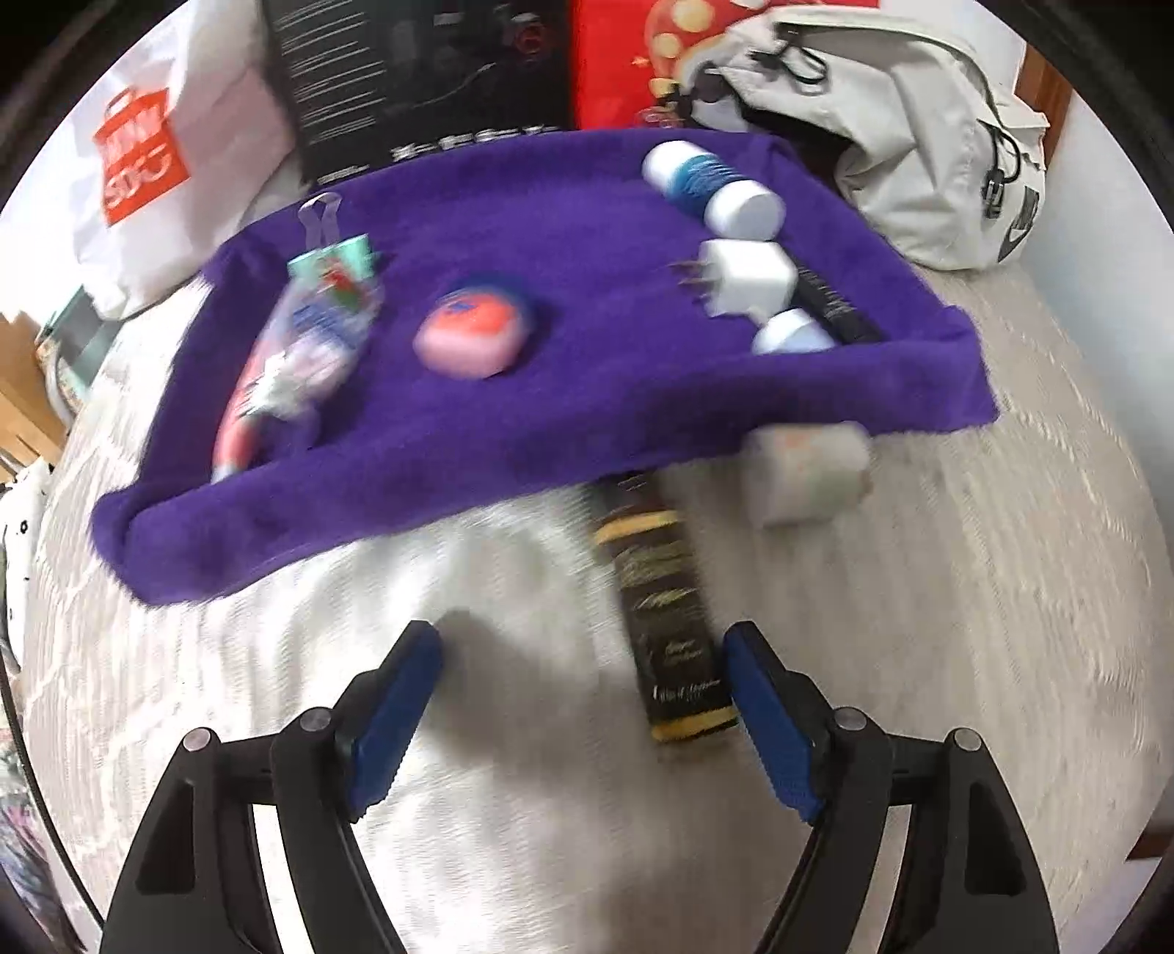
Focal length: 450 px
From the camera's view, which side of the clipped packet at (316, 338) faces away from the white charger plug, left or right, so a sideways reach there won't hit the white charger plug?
Left

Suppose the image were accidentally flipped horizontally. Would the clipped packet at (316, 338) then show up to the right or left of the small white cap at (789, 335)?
Right

